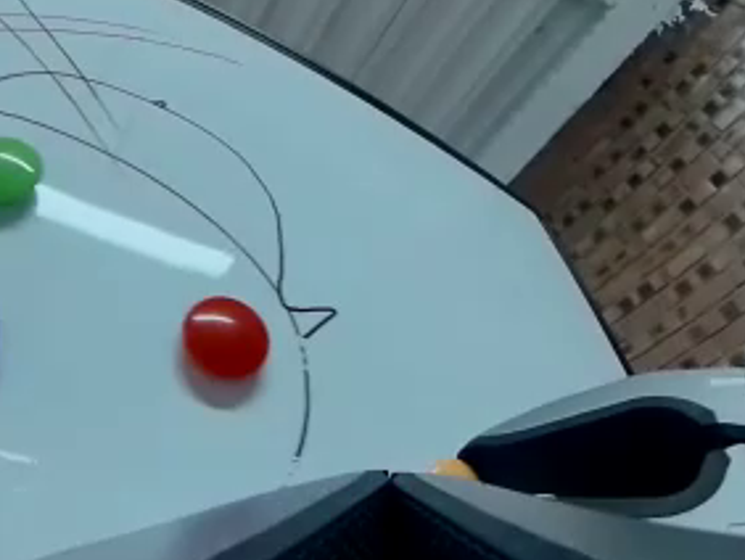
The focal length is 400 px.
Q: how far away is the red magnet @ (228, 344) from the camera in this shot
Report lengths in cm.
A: 11.7
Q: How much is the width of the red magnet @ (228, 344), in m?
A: 0.026
